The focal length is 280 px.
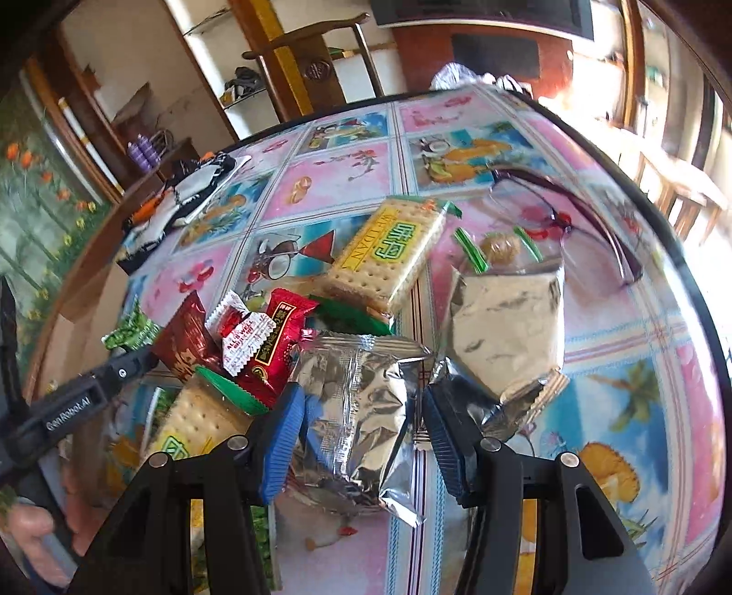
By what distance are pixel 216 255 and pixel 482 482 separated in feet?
0.904

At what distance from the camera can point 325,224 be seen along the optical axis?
0.726 feet

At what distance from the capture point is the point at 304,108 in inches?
42.75

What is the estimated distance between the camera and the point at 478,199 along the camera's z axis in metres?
0.191

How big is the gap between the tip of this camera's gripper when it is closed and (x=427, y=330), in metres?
0.049

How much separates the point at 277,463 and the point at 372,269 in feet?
0.368

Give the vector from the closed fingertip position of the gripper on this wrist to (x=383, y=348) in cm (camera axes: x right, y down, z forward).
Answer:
(0.9, -2.1, 0.1)

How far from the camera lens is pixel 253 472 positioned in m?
0.066

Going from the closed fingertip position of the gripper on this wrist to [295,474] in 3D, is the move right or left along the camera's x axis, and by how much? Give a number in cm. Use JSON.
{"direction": "left", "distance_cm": 3.0}

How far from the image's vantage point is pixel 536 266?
0.430 ft

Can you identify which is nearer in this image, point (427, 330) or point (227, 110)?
point (427, 330)

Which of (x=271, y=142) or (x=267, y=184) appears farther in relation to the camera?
(x=271, y=142)

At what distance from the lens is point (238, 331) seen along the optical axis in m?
0.148

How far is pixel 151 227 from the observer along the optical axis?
307 mm

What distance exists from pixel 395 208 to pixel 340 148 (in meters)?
0.191

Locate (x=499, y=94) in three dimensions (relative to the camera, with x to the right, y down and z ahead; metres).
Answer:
(0.206, -0.330, 0.280)

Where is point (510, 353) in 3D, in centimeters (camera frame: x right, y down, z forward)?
(6.4, 1.6, 10.7)

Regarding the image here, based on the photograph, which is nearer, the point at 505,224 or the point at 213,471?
the point at 213,471

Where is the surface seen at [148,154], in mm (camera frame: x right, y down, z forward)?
(-1104, -838, 959)

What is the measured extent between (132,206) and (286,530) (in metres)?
1.537

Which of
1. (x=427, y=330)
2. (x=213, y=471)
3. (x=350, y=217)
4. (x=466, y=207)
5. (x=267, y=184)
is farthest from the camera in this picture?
(x=267, y=184)

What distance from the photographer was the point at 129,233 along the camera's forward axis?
15.80 inches

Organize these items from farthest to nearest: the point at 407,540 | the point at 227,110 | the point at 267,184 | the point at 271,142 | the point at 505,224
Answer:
the point at 227,110 → the point at 271,142 → the point at 267,184 → the point at 505,224 → the point at 407,540

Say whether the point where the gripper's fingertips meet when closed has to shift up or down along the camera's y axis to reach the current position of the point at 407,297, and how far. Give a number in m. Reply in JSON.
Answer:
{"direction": "up", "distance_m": 0.047}

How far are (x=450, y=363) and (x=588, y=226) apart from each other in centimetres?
14.7

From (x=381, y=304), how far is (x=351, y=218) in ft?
0.344

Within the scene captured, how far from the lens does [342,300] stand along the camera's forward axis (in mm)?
157
